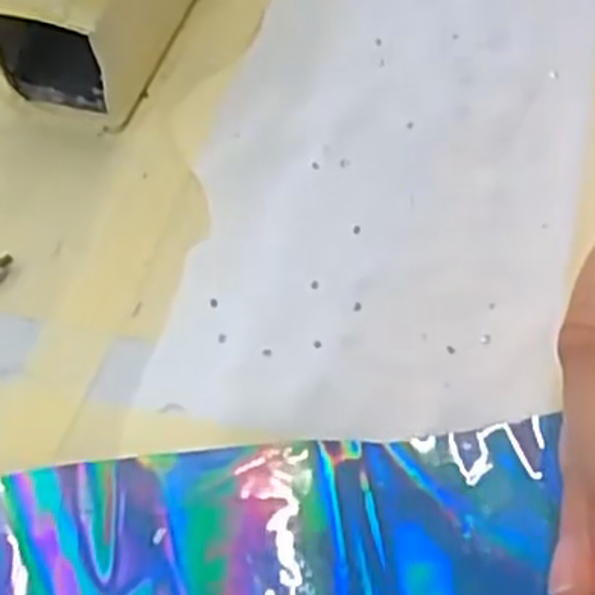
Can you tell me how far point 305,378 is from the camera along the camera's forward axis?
19.6 centimetres

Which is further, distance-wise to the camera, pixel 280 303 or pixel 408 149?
pixel 408 149

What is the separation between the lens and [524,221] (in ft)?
0.70

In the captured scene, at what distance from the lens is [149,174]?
0.23 meters

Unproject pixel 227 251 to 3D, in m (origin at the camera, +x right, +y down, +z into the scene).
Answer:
(-0.015, -0.010, 0.213)

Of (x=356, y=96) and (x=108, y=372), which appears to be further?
(x=356, y=96)

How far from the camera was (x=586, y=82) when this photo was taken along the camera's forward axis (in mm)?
232

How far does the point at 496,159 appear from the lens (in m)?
0.22

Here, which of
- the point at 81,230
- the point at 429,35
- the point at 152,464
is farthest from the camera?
the point at 429,35

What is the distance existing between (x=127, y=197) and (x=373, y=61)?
0.07 m

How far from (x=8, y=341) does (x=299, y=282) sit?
6.1 centimetres

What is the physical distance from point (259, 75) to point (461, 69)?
50 millimetres

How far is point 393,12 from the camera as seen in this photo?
24.9 cm

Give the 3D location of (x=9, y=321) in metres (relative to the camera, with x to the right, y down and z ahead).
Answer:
(-0.060, 0.005, 0.208)

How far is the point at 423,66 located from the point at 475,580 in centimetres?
12.9

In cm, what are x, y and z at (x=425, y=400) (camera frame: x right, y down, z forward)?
(2.5, 2.0, 19.1)

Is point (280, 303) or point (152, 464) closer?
point (152, 464)

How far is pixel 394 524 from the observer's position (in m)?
0.17

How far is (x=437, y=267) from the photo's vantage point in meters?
0.21

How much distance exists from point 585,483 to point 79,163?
0.451ft

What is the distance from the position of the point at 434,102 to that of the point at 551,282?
58mm

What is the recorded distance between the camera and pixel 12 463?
7.55 inches

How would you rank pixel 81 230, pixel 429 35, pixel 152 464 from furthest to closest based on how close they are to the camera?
pixel 429 35 → pixel 81 230 → pixel 152 464
